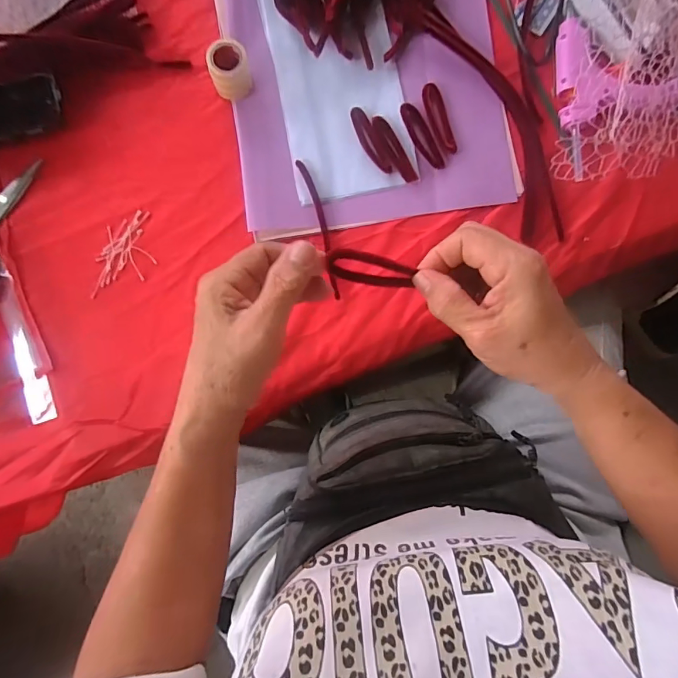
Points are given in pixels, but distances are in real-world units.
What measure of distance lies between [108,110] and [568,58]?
44.2 cm

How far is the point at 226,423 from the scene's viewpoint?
0.853 ft

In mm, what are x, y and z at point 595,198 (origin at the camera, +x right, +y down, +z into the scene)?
(247, -135, 417)

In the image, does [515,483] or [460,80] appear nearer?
[515,483]

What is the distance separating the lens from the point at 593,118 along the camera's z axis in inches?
15.54

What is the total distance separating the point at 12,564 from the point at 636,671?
1152 millimetres

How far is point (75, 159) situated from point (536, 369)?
0.46m

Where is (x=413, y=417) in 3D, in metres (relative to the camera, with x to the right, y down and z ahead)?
(0.067, 0.071, 0.388)

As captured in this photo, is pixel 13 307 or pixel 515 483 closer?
pixel 515 483

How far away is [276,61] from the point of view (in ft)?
1.45

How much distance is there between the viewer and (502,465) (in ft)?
1.15

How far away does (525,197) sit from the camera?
0.42 meters

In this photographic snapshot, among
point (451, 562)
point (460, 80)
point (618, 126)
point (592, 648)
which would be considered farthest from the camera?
point (460, 80)

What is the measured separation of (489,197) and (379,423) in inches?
9.61

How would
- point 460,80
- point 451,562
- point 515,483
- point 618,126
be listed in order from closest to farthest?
1. point 451,562
2. point 515,483
3. point 618,126
4. point 460,80

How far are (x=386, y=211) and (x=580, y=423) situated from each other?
25.9 centimetres

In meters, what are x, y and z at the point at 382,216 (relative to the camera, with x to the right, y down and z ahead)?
(0.043, -0.119, 0.429)

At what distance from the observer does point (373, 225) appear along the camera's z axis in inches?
16.88

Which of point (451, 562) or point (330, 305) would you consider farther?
point (330, 305)

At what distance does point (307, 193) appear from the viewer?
0.43m

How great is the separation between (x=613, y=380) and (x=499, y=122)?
29.3cm

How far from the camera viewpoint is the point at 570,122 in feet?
1.32

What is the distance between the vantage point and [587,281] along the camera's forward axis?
0.43 metres
